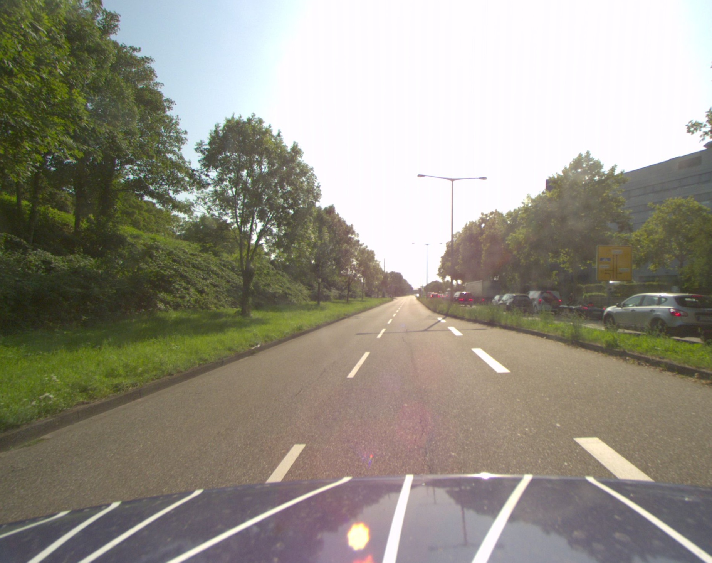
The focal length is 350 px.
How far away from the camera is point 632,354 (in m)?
6.74

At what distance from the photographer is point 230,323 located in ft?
51.9

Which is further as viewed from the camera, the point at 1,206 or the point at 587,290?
the point at 587,290

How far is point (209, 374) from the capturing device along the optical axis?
25.8ft

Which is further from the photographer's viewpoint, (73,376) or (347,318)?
(347,318)

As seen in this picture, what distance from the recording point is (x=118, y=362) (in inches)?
333

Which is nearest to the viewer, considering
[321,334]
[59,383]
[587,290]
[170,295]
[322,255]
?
[59,383]

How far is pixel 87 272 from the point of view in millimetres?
14510

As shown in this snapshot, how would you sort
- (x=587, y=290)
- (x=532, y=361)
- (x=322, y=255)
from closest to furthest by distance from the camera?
(x=532, y=361)
(x=322, y=255)
(x=587, y=290)

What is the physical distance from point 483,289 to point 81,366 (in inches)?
1802

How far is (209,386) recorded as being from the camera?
7159mm

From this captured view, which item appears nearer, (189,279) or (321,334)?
(321,334)

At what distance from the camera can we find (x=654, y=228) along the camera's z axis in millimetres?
43794

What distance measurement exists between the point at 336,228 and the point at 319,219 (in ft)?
5.44

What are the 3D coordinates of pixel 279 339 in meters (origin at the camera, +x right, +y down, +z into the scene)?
(-2.44, 1.99, 12.27)

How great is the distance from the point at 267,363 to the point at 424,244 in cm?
5316

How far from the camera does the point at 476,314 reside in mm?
17035

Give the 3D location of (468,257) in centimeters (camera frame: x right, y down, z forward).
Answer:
(2004, -419, 5961)

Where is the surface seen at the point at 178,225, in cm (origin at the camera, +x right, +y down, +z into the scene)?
(-3894, -1234, 8739)

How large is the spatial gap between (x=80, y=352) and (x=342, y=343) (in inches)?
260

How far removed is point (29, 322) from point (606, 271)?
2987 cm

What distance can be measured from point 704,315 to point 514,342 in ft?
16.5

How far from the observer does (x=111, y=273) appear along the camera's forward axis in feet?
51.0
